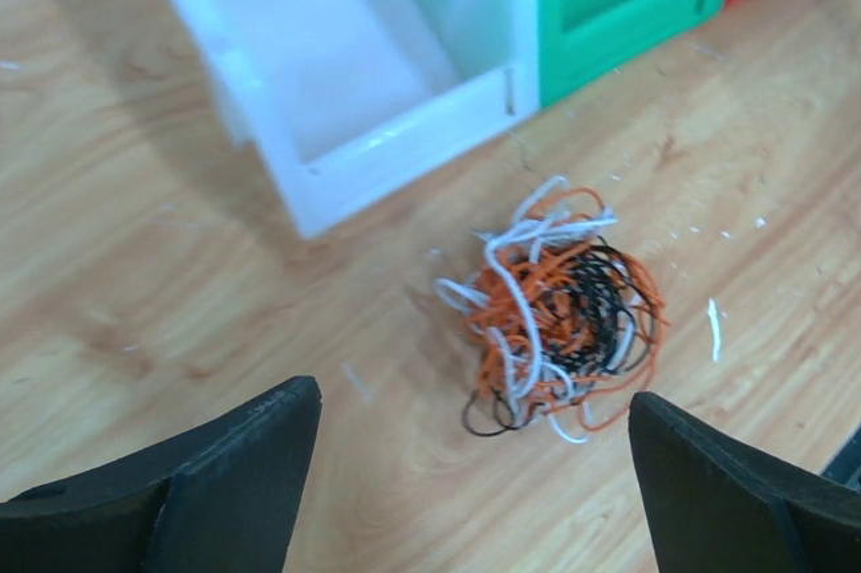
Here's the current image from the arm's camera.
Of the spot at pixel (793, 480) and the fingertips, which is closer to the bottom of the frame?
the spot at pixel (793, 480)

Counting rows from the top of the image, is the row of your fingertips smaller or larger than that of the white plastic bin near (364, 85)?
larger

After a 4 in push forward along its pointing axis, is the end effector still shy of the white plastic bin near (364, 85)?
yes

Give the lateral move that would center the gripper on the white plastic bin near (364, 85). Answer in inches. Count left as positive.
2.1

